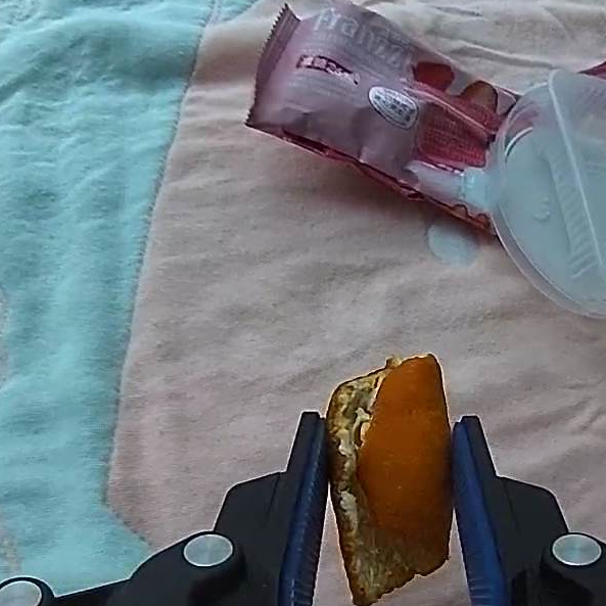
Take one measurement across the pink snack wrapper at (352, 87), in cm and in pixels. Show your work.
True span ≈ 9.1 cm
Edges: (264, 48), (488, 148)
Span in pixels = √((488 − 264)² + (148 − 48)²) = 245 px
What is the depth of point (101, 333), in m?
0.17
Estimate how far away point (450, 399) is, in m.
0.19
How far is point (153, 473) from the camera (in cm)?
15.9
